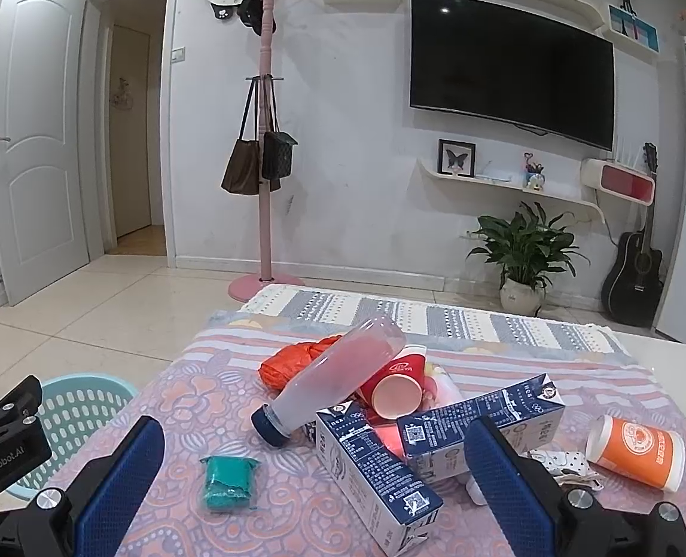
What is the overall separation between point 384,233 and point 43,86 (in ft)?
7.32

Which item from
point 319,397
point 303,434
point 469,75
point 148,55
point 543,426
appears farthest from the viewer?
point 148,55

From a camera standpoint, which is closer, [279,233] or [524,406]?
[524,406]

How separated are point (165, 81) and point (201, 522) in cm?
215.1

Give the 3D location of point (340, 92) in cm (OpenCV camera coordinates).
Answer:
(0.1, -90.5, 163.1)

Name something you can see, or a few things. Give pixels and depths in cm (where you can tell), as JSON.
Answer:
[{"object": "milk carton", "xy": [374, 483], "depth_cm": 22.1}, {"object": "table", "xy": [679, 369]}, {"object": "small teal packet", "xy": [228, 484], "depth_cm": 24.6}]

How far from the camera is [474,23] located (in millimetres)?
1350

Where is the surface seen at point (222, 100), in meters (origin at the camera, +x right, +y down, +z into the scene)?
(-0.606, -0.945, 1.694)

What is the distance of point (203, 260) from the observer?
78.89 inches

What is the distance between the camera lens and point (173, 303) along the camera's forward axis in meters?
1.56

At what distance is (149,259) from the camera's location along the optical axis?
7.190ft

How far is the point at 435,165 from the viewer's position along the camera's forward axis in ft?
5.54

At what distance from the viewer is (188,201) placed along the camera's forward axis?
6.262 feet

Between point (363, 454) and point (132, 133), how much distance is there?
137.65 inches

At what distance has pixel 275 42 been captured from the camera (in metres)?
1.57

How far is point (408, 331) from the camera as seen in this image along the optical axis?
569mm

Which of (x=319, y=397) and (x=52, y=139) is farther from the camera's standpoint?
(x=52, y=139)

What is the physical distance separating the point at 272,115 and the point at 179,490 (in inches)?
61.07
